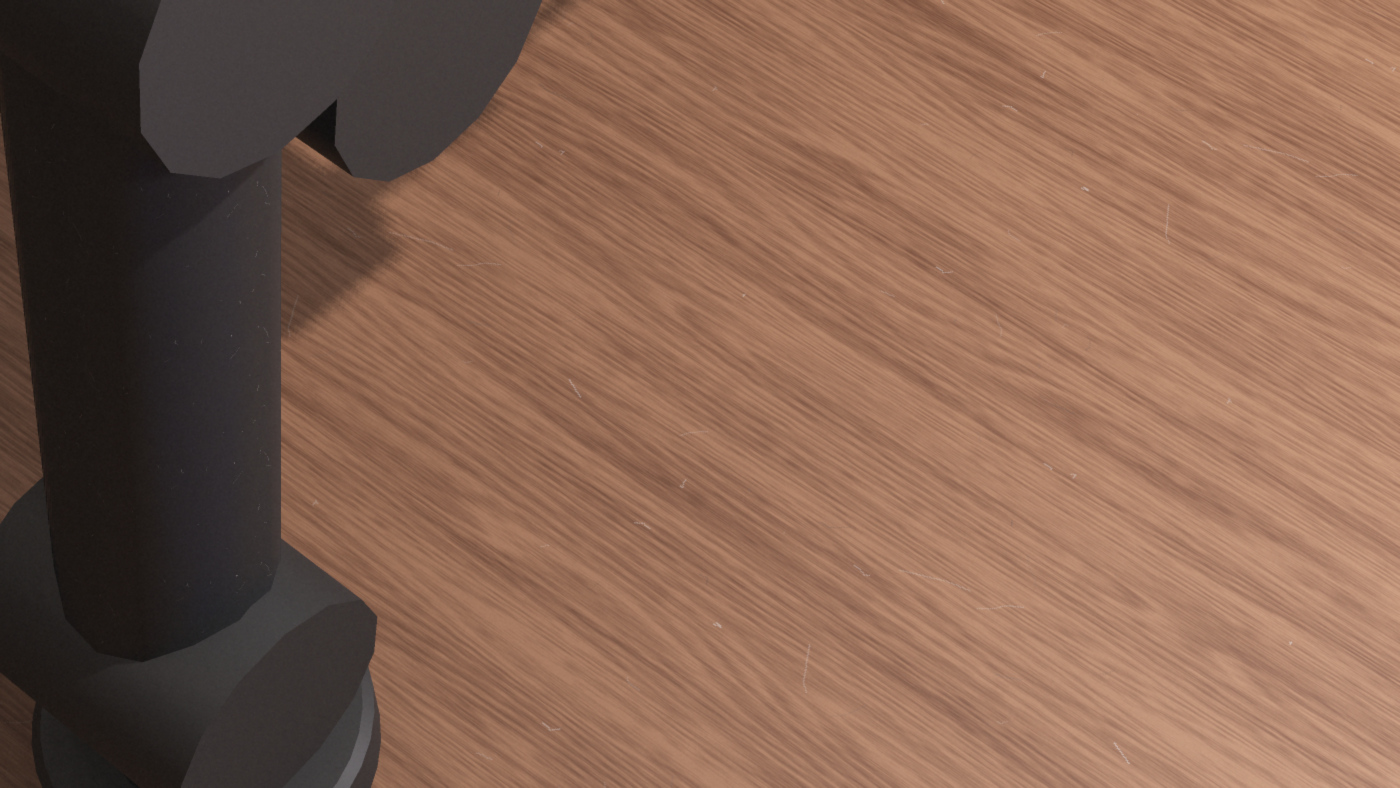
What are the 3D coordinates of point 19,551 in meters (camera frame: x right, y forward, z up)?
(-0.230, 0.843, -0.053)

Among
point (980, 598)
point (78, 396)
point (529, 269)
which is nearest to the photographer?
point (78, 396)

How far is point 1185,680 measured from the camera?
98.5 cm

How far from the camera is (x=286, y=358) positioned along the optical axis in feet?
3.468

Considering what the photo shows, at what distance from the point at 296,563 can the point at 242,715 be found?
57 mm

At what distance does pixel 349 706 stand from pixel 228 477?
0.641ft

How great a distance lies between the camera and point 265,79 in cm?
62.4

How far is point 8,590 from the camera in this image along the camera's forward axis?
843 mm

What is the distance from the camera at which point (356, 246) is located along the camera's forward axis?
3.568 ft

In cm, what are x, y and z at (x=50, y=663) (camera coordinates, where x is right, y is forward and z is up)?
(-21.9, 84.1, -9.1)

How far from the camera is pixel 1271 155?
3.679 ft

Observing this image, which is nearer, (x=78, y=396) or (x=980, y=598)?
(x=78, y=396)

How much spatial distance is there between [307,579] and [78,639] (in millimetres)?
78

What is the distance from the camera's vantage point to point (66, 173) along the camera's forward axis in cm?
65.4

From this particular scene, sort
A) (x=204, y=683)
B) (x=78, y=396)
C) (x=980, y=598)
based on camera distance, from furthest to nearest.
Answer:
(x=980, y=598)
(x=204, y=683)
(x=78, y=396)

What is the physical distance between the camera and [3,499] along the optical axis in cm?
101.9

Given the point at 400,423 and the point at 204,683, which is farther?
the point at 400,423

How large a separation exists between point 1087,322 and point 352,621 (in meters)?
0.371

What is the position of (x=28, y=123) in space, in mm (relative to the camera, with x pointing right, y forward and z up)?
(-175, 649, 70)

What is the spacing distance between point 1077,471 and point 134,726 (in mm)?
409

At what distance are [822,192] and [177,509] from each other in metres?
0.423

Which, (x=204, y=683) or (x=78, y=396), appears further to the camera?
(x=204, y=683)

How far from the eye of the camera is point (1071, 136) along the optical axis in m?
1.125
